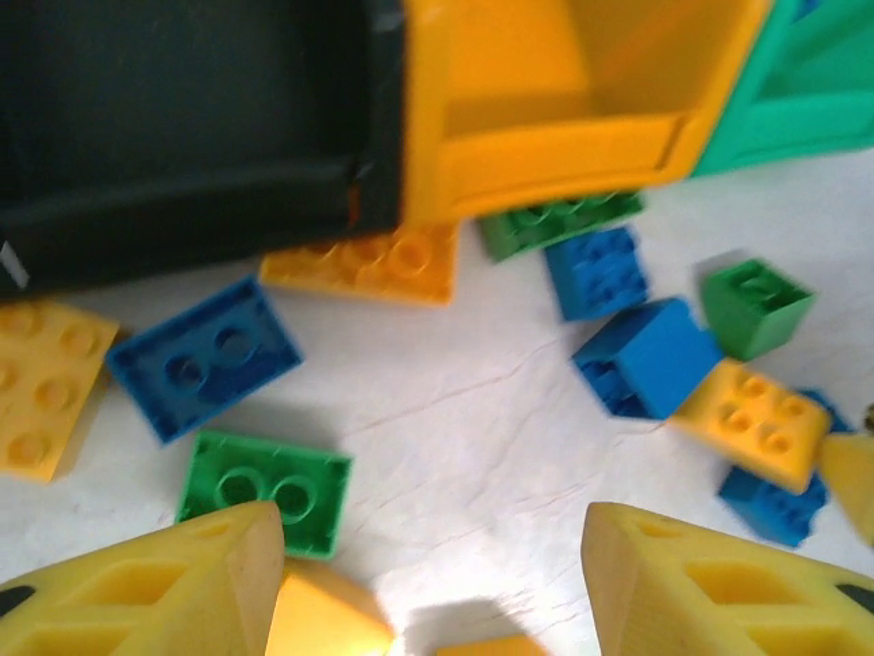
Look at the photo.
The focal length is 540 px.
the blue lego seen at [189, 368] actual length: 46 millimeters
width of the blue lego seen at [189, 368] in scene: 30 millimeters
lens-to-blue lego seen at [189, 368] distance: 162 millimeters
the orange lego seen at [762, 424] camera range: 212 millimeters
